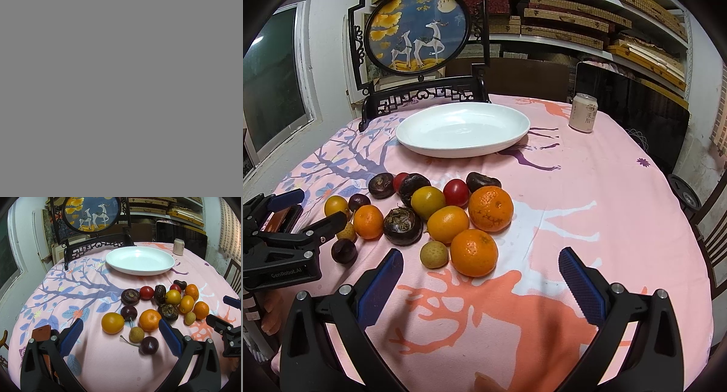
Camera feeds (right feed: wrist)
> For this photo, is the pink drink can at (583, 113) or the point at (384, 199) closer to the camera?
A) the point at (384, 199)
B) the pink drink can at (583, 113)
A) the point at (384, 199)
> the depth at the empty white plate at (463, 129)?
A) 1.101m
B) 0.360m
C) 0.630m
B) 0.360m
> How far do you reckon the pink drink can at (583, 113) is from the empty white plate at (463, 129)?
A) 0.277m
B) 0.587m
A) 0.277m
